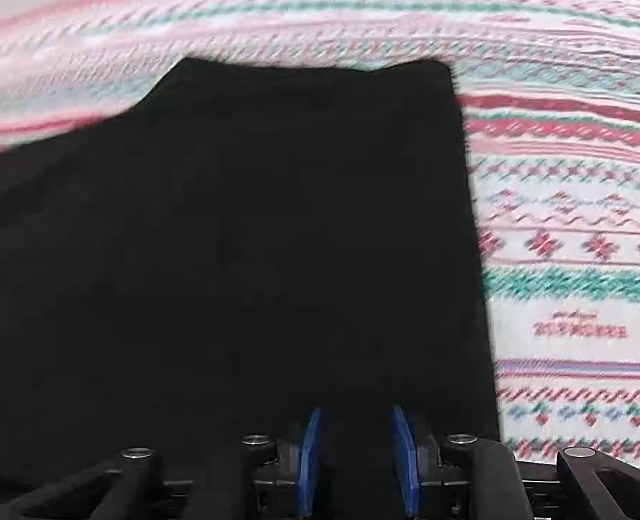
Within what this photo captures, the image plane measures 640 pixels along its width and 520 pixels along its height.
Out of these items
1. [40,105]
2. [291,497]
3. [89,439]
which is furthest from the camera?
[40,105]

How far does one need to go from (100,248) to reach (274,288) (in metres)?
0.100

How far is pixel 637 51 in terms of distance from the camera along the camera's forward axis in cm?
37.7

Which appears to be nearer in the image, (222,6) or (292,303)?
(292,303)

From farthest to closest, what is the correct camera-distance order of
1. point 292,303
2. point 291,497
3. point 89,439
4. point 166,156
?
point 166,156
point 292,303
point 89,439
point 291,497

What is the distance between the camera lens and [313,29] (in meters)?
0.435

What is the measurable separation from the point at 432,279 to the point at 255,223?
89mm

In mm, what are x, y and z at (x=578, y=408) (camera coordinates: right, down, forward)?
(103, 59, 192)

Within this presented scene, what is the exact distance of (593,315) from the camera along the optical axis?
0.221m

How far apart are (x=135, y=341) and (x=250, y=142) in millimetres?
131

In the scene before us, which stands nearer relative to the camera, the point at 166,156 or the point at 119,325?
the point at 119,325

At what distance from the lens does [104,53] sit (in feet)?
1.528

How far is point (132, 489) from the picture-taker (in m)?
0.076

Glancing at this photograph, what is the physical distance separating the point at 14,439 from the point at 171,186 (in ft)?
0.509

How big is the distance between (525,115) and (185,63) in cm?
23.8

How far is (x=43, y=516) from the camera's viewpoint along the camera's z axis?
2.67 inches

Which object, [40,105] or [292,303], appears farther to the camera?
[40,105]

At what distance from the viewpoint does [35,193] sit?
30.2 centimetres

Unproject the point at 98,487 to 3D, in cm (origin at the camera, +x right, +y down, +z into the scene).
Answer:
(-3.7, 3.7, 7.9)

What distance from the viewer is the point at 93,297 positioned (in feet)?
0.804

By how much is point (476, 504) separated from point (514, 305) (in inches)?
6.81

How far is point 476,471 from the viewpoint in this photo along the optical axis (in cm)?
8.1

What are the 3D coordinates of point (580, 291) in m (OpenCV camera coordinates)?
(0.121, 0.014, 0.230)
